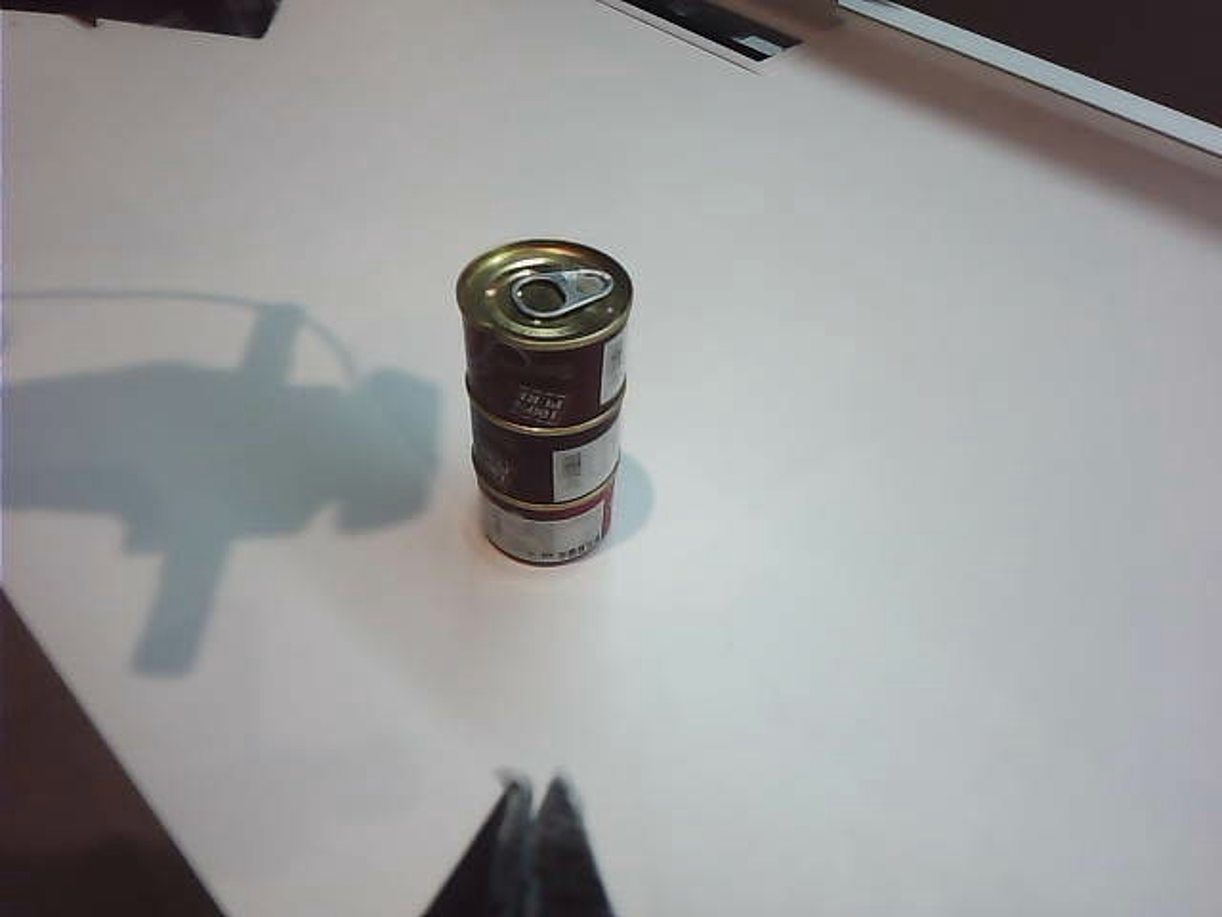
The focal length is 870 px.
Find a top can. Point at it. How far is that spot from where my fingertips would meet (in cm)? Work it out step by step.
Where the fingertips would meet: pixel (540, 794), depth ≈ 9.6 cm
Top can: pixel (541, 295), depth ≈ 26.5 cm
Forward = object depth - fingertip depth = 26.5 - 9.6 = 16.9 cm
Right of the fingertips ≈ -1.6 cm
Down from the fingertips ≈ -8.6 cm
Straight-line distance = √(forward² + right² + down²) = √(16.9² + (-1.6)² + (-8.6)²) = 19.0 cm
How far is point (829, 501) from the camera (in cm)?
35.9
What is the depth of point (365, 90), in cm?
57.3
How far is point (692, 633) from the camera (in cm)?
31.2
